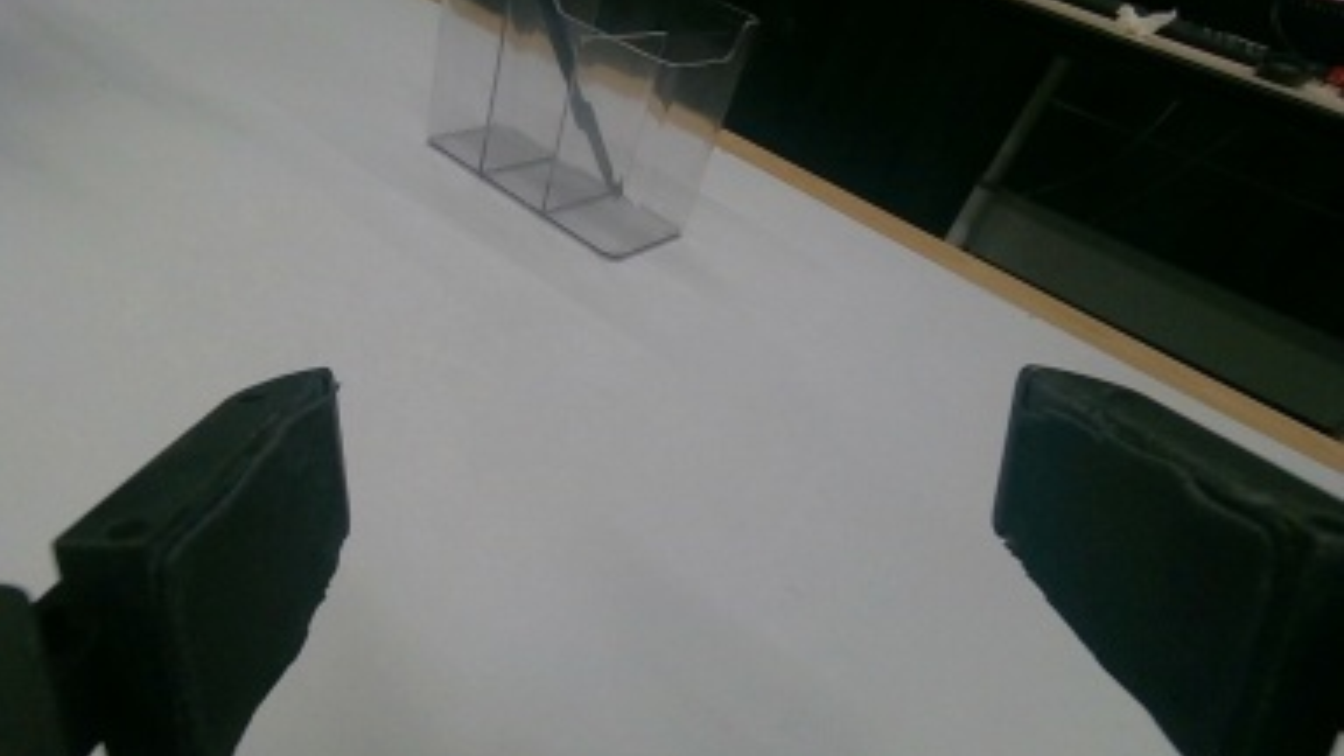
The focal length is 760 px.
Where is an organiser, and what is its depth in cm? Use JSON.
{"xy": [586, 92], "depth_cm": 30.3}
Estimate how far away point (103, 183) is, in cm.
27.9
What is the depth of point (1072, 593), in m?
0.083
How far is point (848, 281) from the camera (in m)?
0.372
